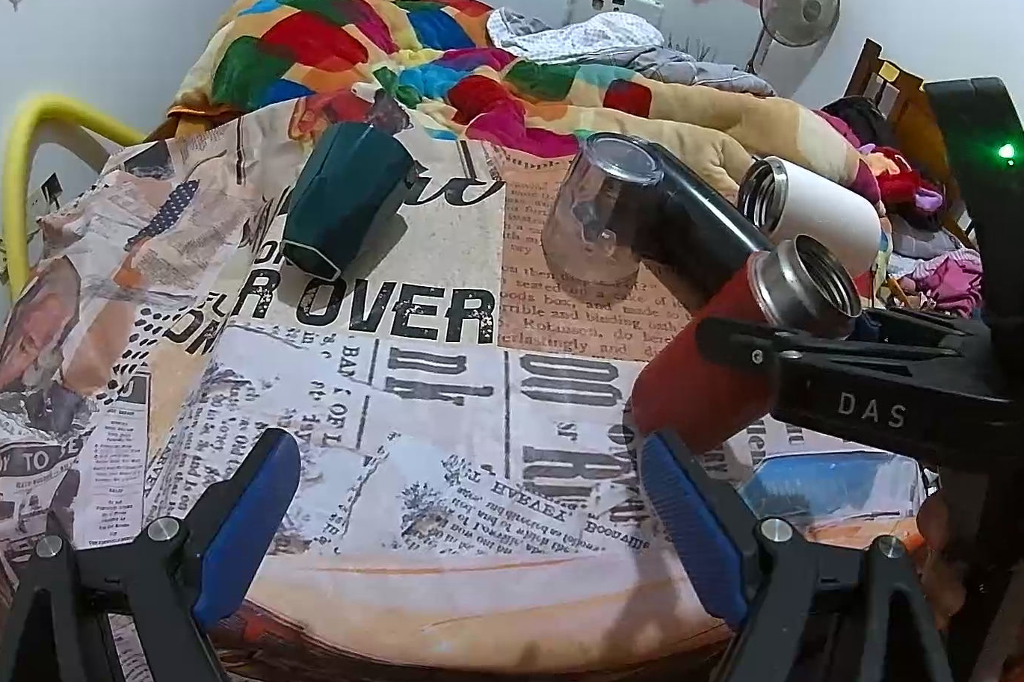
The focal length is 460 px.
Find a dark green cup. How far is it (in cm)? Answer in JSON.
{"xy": [350, 202], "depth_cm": 26.1}
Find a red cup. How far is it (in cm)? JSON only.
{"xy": [691, 395], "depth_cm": 18.3}
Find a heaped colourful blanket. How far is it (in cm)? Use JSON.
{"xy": [440, 53], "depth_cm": 80.8}
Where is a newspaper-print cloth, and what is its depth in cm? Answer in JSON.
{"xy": [395, 352], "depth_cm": 25.7}
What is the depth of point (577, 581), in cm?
18.2
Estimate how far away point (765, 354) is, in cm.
13.2
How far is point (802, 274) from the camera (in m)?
0.139
